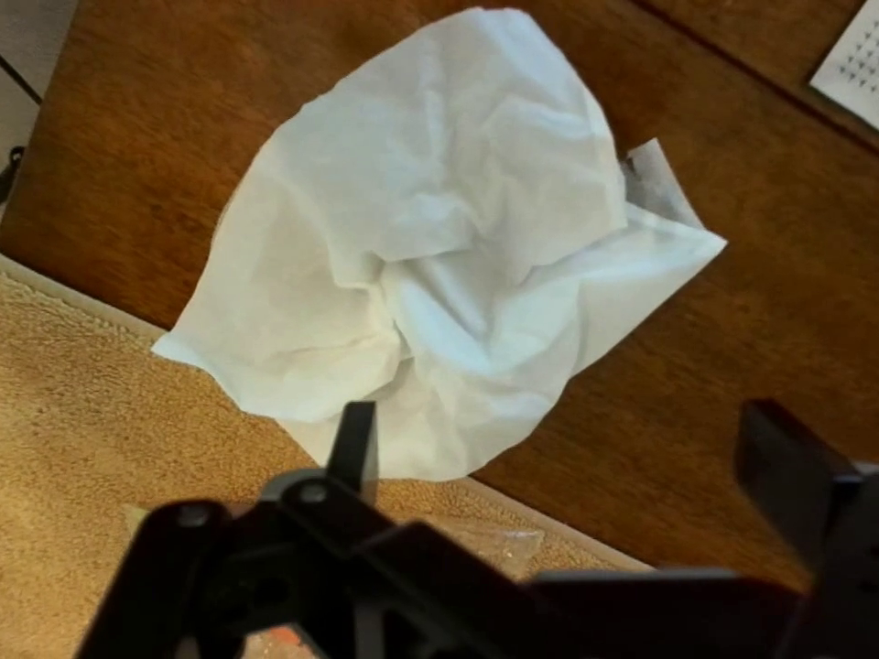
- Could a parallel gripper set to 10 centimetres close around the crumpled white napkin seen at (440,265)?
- no
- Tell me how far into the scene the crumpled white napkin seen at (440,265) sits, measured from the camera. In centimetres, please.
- 20.8 centimetres
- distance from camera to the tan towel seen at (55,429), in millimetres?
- 274 millimetres
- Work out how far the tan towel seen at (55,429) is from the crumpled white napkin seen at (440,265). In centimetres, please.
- 18.0 centimetres
